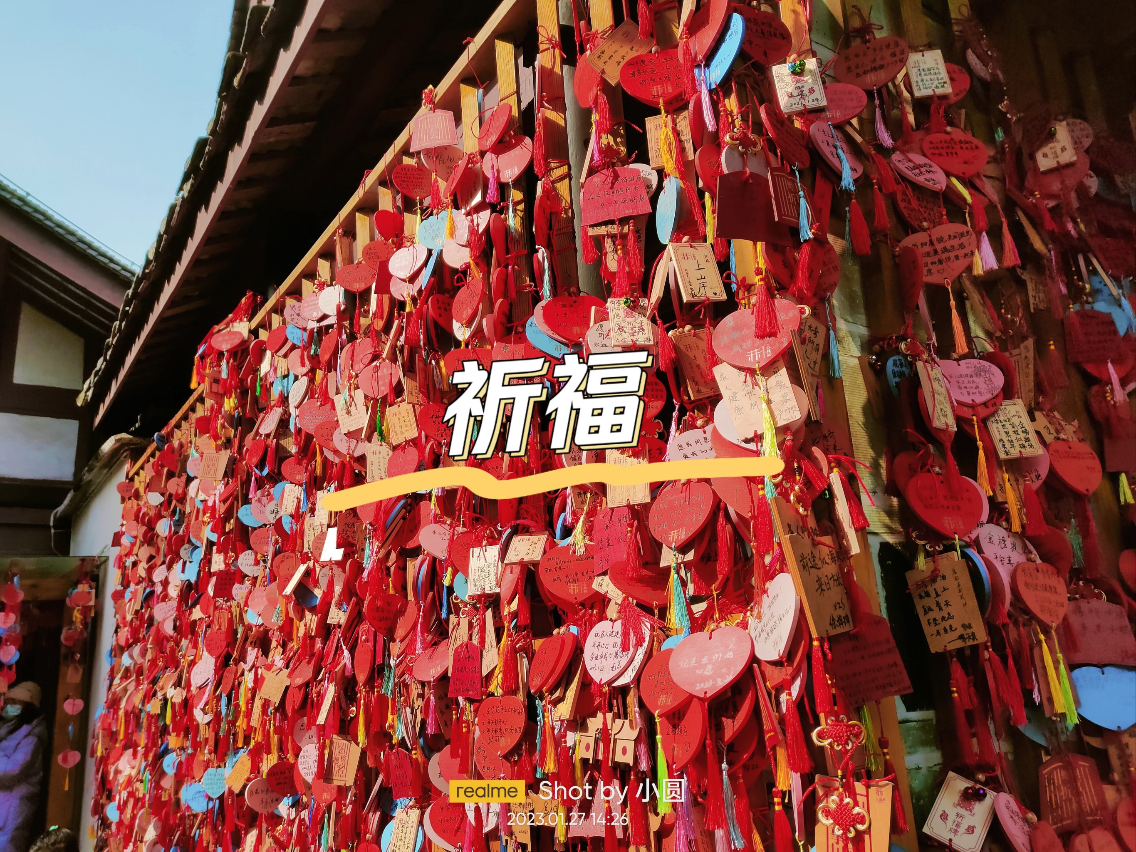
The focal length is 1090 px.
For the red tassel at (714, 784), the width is 1.3 cm.
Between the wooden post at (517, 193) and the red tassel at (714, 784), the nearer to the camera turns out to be the red tassel.
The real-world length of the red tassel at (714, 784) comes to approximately 11.6 cm.
